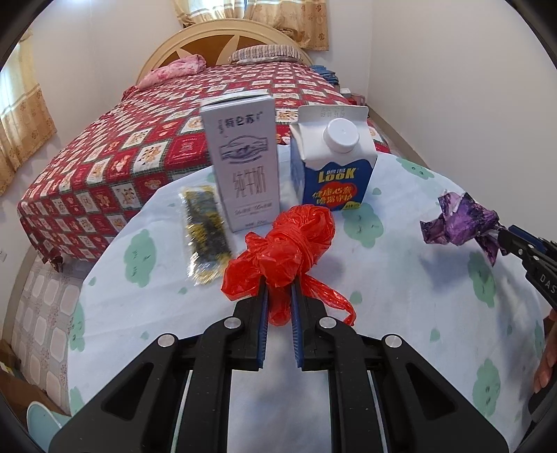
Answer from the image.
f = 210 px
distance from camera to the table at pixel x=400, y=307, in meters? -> 0.156 meters or so.
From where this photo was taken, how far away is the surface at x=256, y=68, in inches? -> That's 45.5 inches.
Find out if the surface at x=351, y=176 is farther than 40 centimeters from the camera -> No
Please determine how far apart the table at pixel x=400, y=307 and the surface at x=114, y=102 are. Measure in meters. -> approx 3.144 meters
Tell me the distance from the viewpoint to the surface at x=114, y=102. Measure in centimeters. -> I'd say 172.8 centimeters.
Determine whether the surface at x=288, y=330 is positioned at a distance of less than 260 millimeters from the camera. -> Yes
